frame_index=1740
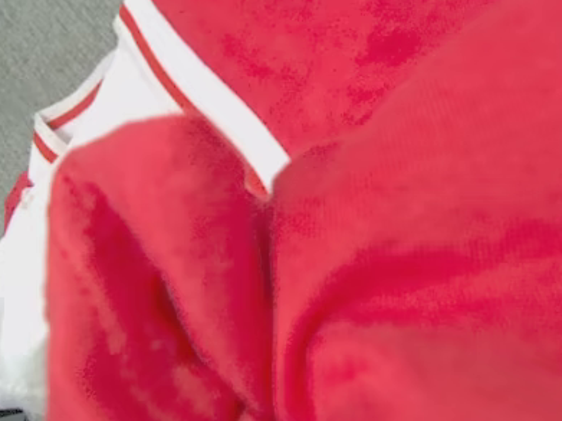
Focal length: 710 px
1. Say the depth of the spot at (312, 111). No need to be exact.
roughly 16 centimetres
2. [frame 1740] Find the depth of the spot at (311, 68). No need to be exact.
roughly 17 centimetres
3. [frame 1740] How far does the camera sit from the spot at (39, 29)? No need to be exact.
roughly 23 centimetres
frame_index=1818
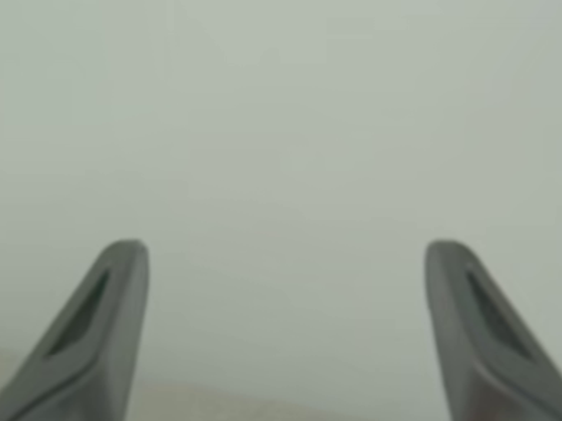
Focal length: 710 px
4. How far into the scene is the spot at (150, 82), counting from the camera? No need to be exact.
roughly 64 centimetres
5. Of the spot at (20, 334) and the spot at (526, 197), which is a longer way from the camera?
the spot at (20, 334)
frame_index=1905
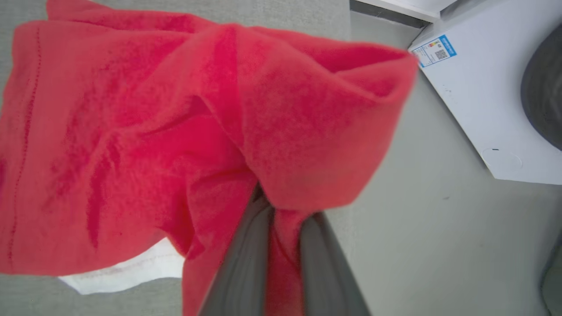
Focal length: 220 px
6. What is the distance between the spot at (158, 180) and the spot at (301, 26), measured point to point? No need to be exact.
roughly 18 centimetres
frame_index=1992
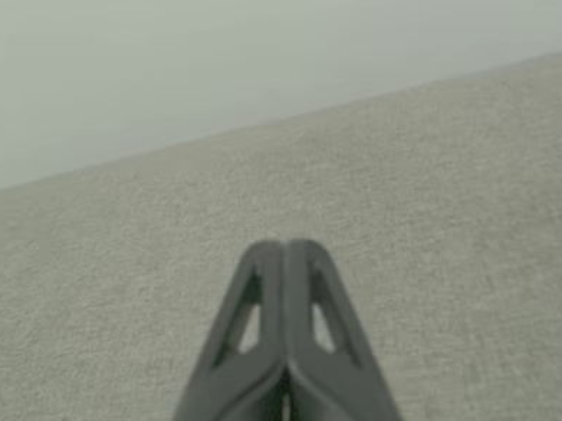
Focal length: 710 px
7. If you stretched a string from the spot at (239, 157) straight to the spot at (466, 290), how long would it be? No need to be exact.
roughly 20 centimetres
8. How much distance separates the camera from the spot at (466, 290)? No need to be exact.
roughly 27 centimetres
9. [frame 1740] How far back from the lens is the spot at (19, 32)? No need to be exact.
roughly 23 centimetres
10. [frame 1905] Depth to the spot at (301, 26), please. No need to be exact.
roughly 20 centimetres
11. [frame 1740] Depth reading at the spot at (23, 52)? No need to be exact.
roughly 23 centimetres
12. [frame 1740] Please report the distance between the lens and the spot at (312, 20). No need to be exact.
roughly 17 centimetres
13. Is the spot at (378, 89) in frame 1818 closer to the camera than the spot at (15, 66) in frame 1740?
no
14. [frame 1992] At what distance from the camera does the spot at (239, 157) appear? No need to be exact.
roughly 44 centimetres
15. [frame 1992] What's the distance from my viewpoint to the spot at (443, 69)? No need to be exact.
roughly 66 centimetres
